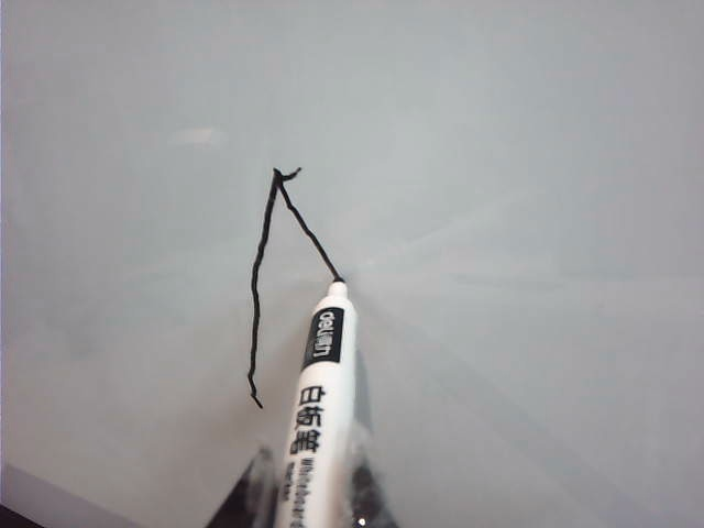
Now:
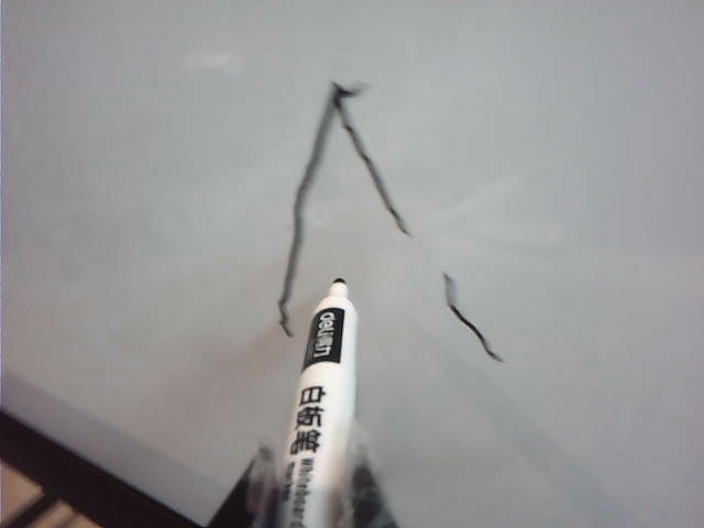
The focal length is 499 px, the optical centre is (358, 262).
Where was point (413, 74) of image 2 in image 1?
[341, 157]
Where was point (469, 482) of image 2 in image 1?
out of view
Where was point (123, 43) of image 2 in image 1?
[84, 144]
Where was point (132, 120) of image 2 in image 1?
[97, 212]
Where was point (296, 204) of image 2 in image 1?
[253, 280]
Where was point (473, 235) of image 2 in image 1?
[416, 299]
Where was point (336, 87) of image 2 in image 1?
[277, 172]
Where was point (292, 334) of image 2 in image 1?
[261, 405]
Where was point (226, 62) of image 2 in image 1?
[176, 156]
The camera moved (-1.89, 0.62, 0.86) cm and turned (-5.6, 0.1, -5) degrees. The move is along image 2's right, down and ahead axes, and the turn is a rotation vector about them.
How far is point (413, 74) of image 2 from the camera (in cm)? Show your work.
In image 1: (341, 157)
Lens distortion: small
Without the rotation = (341, 157) rotated by (5.6, -0.1, 5) degrees = (351, 104)
Parallax in x = 351 − 413 = -62 px
Pixels from centre = 351 − 358 = -7 px
Depth = (focal length × move right − pixels from centre × move ahead) ÷ parallax = (499 × (-1.89) − (-7) × 0.86) ÷ (-62) = (-943.11 − (-6.02)) ÷ (-62) = -937.09 ÷ (-62) = 15.1 cm
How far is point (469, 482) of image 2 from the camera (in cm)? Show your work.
In image 1: out of view, so can't triangulate
Depth by eye ≈ 21.6 cm
